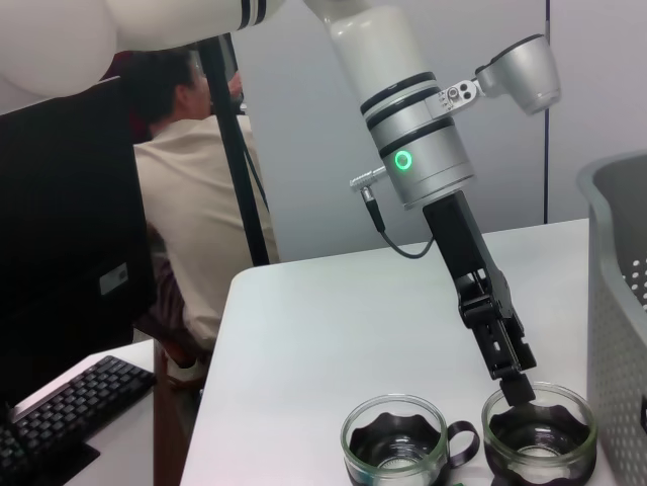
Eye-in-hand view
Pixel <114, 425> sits 85 cm from the camera.
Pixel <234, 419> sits 53 cm from the camera.
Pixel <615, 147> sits 80 cm from the camera.
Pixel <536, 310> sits 60 cm from the camera.
